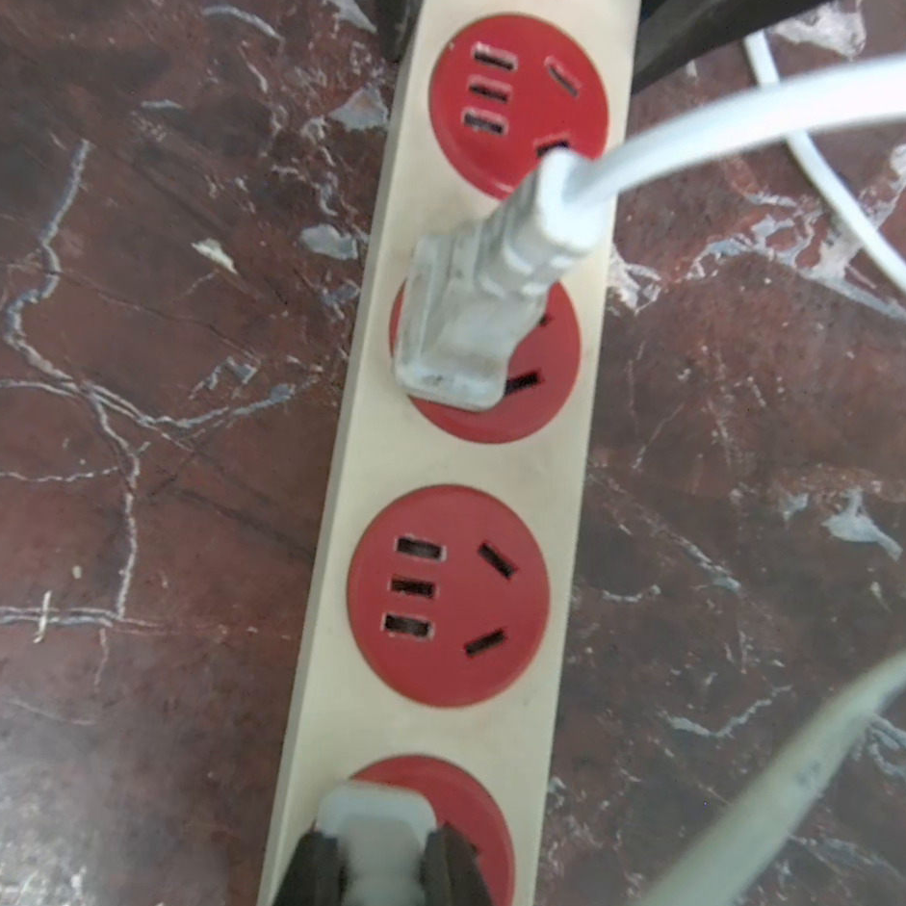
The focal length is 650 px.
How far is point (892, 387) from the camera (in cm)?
18.4
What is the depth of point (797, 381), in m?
0.176
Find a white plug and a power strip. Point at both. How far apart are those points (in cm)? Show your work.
White plug: at (487, 270), depth ≈ 9.3 cm
Power strip: at (475, 718), depth ≈ 11.1 cm
Difference in the image plane ≈ 6.6 cm
Depth difference = 11.1 − 9.3 = 1.8 cm
Total distance = √(difference in the image plane² + depth difference²) = √(6.6² + 1.8²) = 6.8 cm
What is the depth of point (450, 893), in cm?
7.8
